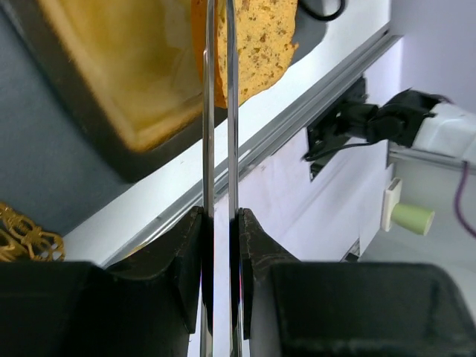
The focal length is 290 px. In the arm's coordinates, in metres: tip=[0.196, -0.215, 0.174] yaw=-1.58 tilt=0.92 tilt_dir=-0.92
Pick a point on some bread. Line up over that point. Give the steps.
Bread: pixel (265, 21)
Spot straight below the gripper: (105, 158)
Gap right in the image: about 0.089 m
Gap up in the image: about 0.100 m
Image right, in the arm's axes = (cos(yaw), sin(yaw)) = (cos(-1.58), sin(-1.58)) = (-0.009, -1.000)
Image up, in the arm's axes = (-sin(yaw), cos(yaw)) = (1.000, -0.009)
Move = gap right * image right + gap up * image up = 0.089 * (-0.009, -1.000) + 0.100 * (1.000, -0.009) = (0.099, -0.090) m
New position = tip + move = (0.196, -0.215) + (0.099, -0.090) = (0.295, -0.305) m
Distance to move = sqrt(0.099^2 + (-0.090)^2) = 0.134 m
Lined up to begin with (within 0.02 m)? 0.134 >= 0.02, so no
